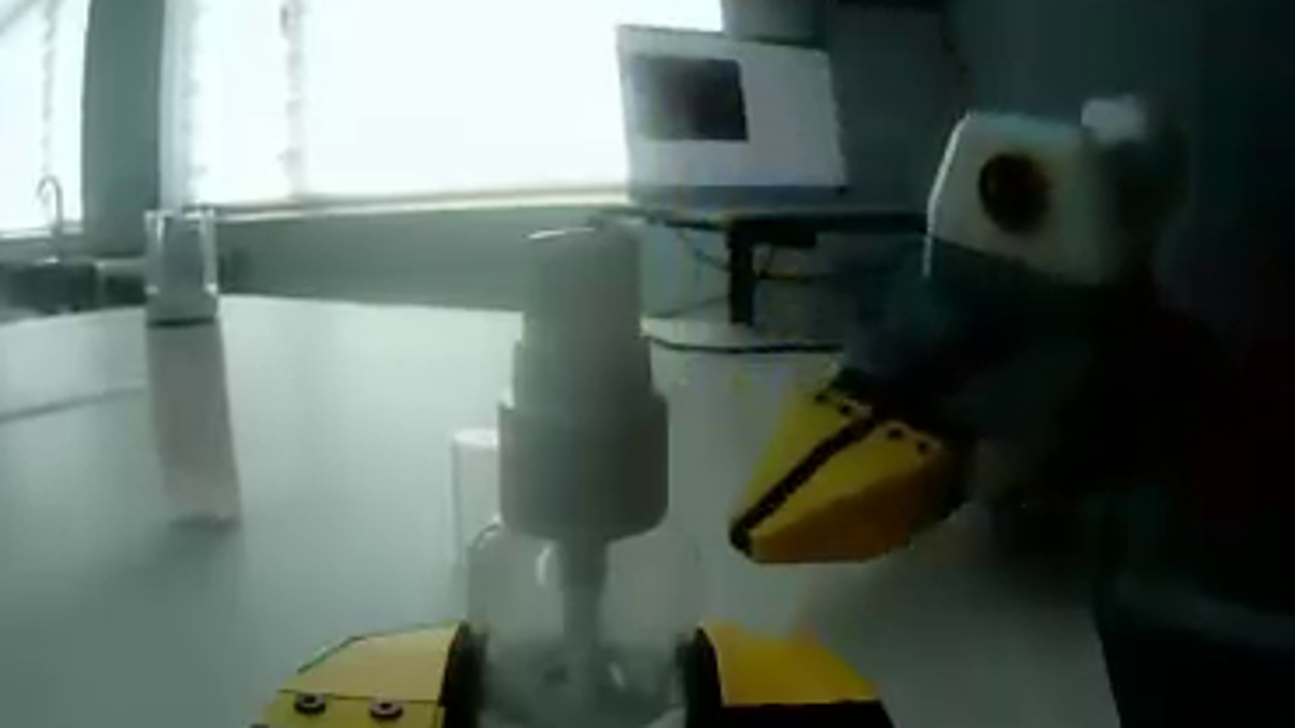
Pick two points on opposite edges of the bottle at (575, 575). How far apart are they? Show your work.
Actual size ≈ 3.0 cm
Opposite edges: (470, 575), (694, 575)
Size in the image = 694 - 470 = 224 px
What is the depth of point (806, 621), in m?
0.190
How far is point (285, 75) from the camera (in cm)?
186.8
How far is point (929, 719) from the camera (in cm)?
13.6
